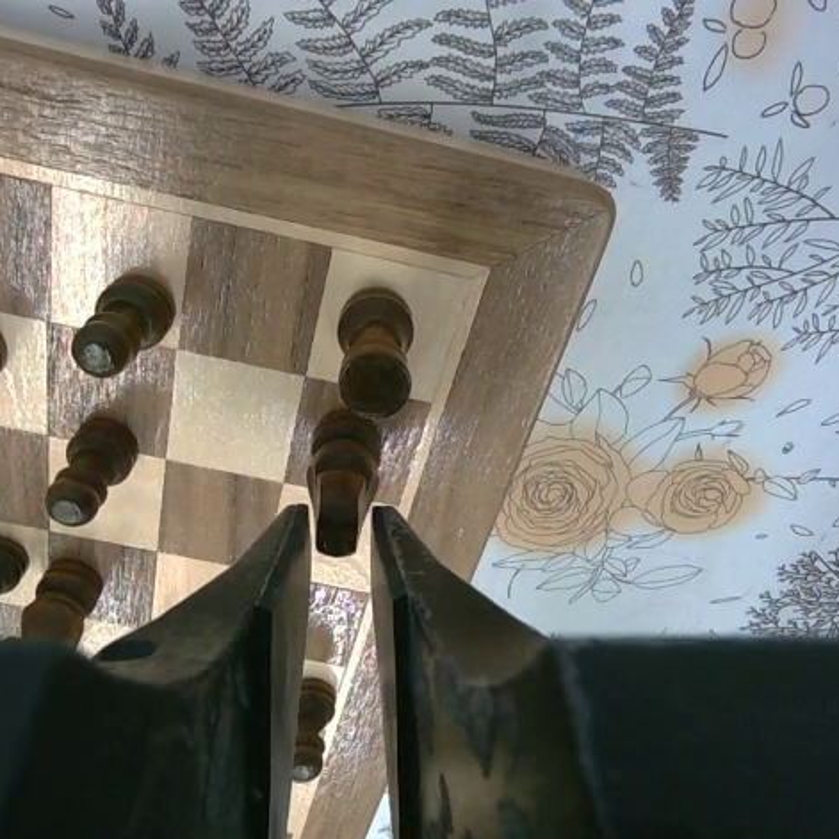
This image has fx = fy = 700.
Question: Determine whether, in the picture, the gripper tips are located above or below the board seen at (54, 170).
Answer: The gripper tips appear below the board seen at (54, 170) in the picture.

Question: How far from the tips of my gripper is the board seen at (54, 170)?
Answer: 0.093 m, roughly.

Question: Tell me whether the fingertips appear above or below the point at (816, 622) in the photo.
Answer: The fingertips appear above the point at (816, 622) in the photo.

